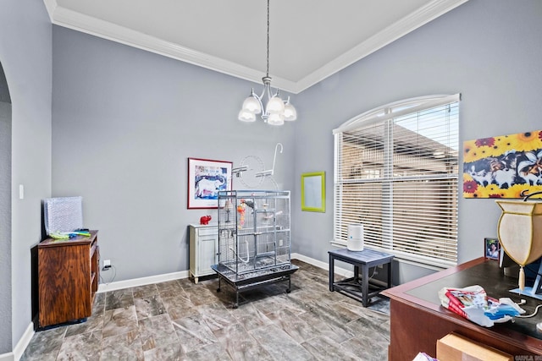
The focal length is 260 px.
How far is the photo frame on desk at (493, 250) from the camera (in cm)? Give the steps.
Edge pixels: (492, 237), (492, 259)
Physical size ~ 19.3 cm
Size in the image = 259 - 237 = 22 px
Depth = focal length * physical size / size in the image = 260 * 19.3 / 22 = 228.1 cm
